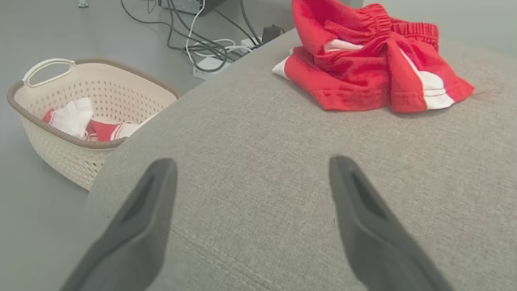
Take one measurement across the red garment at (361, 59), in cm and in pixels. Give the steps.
True span ≈ 17.2 cm
Endpoints: (302, 42), (472, 91)
Span in pixels = √((472 - 302)² + (91 - 42)²) = 177 px
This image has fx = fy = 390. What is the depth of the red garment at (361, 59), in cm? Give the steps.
Distance = focal length · true span / span in pixels = 390 · 17.2 / 177 = 37.9 cm
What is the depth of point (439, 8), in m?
0.779
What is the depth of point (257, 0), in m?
1.992
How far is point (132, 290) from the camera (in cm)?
7.4
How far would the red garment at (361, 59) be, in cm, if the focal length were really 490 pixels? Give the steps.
Distance = focal length · true span / span in pixels = 490 · 17.2 / 177 = 47.6 cm
